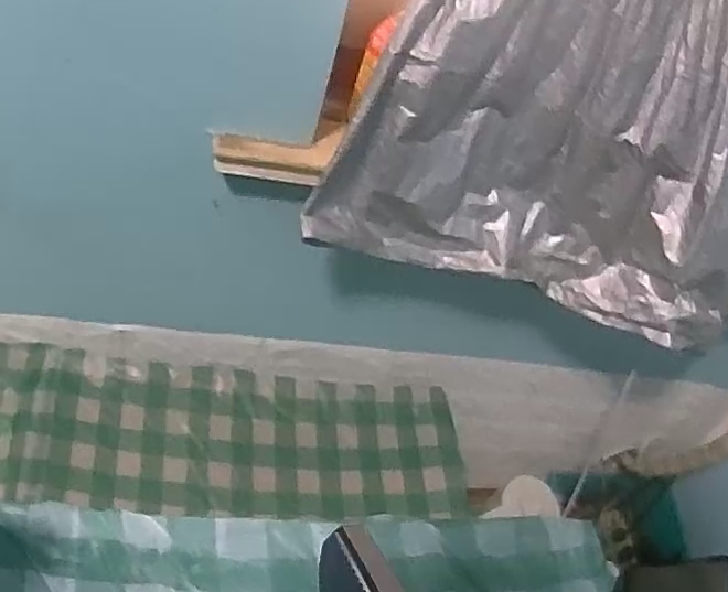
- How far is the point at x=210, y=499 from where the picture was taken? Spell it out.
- eighty-two centimetres
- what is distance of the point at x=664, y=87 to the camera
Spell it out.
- sixty-six centimetres
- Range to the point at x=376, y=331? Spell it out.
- ninety-seven centimetres
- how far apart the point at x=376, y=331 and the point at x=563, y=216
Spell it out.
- thirty-two centimetres
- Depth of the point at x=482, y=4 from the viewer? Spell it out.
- sixty centimetres
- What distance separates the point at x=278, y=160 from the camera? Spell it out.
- seventy-one centimetres
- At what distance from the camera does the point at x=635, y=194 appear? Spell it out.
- seventy-four centimetres
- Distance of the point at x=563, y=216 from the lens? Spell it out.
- seventy-nine centimetres
